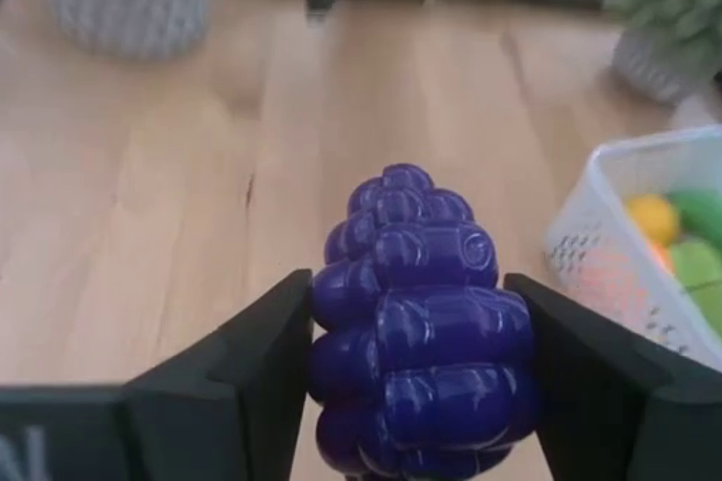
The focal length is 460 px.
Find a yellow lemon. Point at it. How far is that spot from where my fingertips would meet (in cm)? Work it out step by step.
Where the fingertips would meet: pixel (414, 300), depth ≈ 10.9 cm
Yellow lemon: pixel (651, 211), depth ≈ 30.7 cm
Forward = object depth - fingertip depth = 30.7 - 10.9 = 19.8 cm
Right of the fingertips ≈ 17.8 cm
Down from the fingertips ≈ -2.5 cm
Distance = √(forward² + right² + down²) = √(19.8² + 17.8² + (-2.5)²) = 26.7 cm
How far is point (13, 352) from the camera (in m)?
0.241
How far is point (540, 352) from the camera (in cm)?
8.8
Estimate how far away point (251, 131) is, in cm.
35.1
